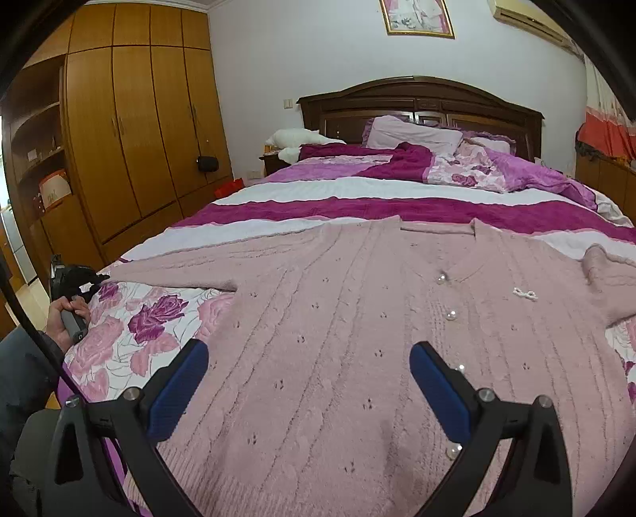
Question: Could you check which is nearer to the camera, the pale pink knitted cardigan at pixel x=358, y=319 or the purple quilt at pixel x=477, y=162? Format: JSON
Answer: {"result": "pale pink knitted cardigan"}

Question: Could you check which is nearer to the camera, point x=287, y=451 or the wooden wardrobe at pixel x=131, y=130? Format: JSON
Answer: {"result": "point x=287, y=451"}

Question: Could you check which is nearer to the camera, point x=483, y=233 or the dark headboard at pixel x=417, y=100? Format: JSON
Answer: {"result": "point x=483, y=233"}

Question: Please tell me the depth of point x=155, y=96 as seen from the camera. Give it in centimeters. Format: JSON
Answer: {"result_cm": 132}

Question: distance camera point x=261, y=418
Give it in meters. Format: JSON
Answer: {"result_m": 0.15}

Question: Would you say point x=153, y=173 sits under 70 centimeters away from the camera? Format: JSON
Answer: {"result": false}

